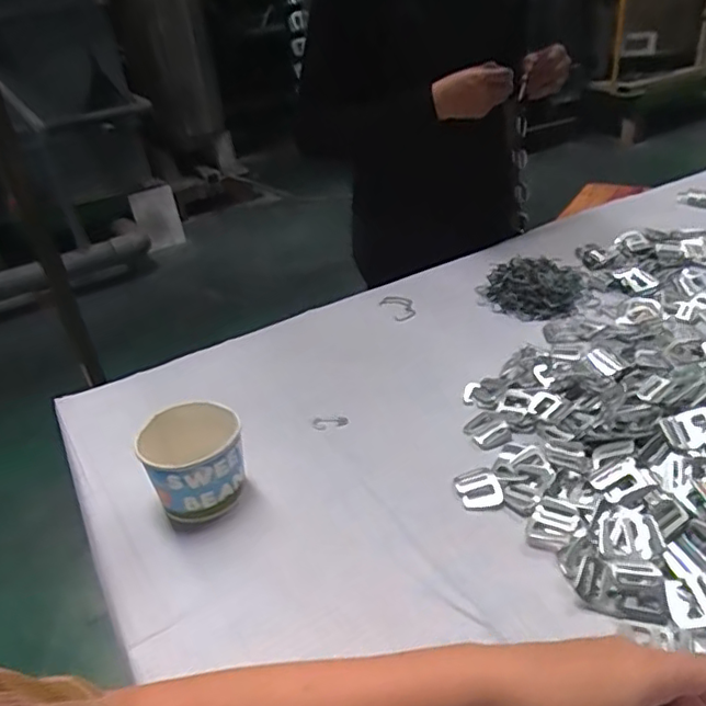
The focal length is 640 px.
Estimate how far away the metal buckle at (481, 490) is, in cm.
56.8
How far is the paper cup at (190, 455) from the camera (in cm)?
59.3
